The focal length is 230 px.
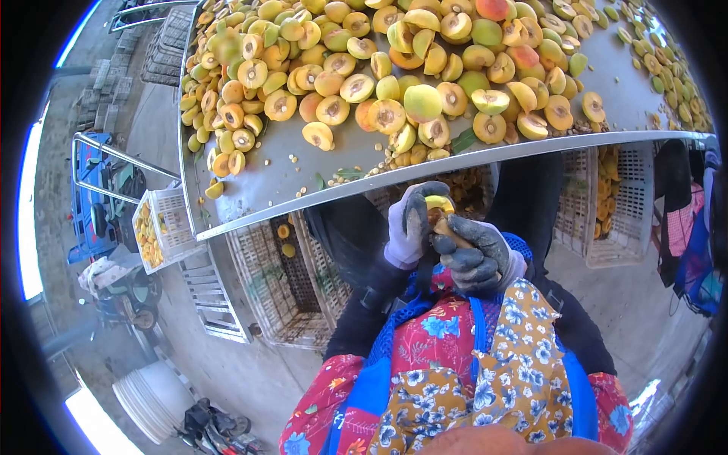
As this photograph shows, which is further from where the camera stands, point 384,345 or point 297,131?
point 297,131

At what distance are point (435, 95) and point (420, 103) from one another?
0.115 feet

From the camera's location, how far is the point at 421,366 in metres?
0.226

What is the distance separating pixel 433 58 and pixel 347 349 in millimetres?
501

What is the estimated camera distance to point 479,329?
8.14 inches

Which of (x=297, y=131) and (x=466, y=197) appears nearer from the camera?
(x=297, y=131)

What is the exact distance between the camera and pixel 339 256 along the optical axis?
51.2 cm

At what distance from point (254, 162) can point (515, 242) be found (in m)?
0.593

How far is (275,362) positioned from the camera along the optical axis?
1249mm

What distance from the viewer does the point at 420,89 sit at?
301 mm

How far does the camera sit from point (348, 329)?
0.353 metres

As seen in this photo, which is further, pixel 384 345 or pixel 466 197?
pixel 466 197

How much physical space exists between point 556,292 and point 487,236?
156 mm

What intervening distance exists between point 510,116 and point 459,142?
0.110 metres

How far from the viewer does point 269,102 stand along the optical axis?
407 mm

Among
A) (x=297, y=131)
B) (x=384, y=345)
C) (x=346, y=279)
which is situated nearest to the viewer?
(x=384, y=345)

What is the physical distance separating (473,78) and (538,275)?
0.344m

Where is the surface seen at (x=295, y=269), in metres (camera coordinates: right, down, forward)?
(-0.364, 0.202, 1.013)

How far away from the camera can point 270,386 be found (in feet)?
4.628

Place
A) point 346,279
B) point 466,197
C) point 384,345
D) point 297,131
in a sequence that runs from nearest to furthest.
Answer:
1. point 384,345
2. point 297,131
3. point 346,279
4. point 466,197

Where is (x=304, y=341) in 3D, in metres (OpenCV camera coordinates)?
(-0.272, 0.448, 0.791)

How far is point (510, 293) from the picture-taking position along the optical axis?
0.221 metres

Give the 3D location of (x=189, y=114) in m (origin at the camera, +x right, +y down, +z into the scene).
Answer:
(-0.580, -0.350, 0.491)
